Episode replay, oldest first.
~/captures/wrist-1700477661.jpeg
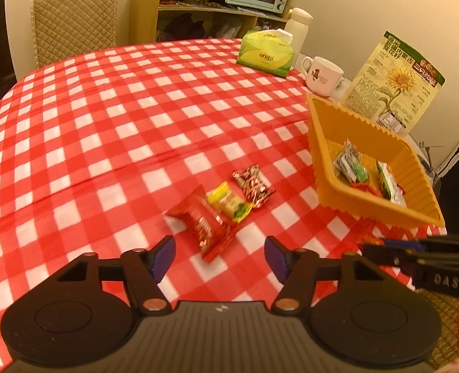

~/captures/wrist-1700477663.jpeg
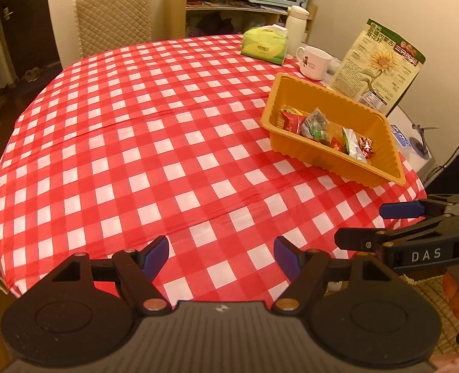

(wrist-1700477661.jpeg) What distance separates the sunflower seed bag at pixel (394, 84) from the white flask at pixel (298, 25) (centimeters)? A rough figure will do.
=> Best guess: 32 centimeters.
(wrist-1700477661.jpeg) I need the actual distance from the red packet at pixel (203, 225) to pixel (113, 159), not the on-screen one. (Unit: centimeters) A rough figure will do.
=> My estimate is 15 centimeters.
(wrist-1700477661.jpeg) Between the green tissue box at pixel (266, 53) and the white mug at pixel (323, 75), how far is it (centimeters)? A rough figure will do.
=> Around 15 centimeters.
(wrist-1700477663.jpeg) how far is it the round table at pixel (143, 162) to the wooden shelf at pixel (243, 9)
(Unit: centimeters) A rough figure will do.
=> I'd say 118 centimeters.
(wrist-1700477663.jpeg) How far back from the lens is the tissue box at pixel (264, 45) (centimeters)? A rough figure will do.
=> Somewhere near 58 centimeters.
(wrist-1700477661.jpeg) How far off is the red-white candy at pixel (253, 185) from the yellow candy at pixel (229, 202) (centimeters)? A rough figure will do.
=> 4 centimeters
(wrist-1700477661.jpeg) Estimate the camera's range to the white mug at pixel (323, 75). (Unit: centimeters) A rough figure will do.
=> Its depth is about 48 centimeters.
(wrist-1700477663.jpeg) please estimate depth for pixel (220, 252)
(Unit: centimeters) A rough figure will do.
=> Close to 28 centimeters.
